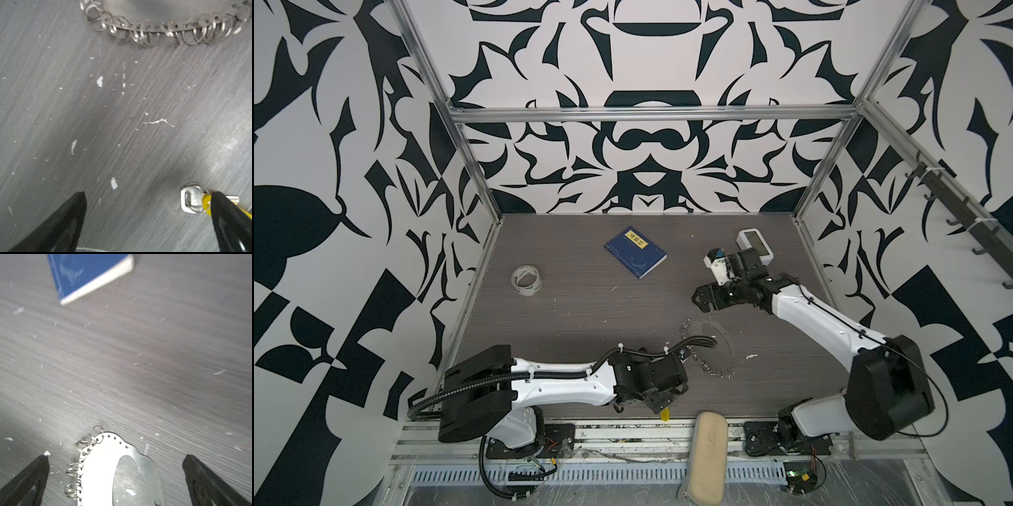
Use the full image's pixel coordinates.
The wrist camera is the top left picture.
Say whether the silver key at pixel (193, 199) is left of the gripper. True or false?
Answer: False.
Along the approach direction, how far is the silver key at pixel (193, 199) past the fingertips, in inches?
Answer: Approx. 1.1 inches.
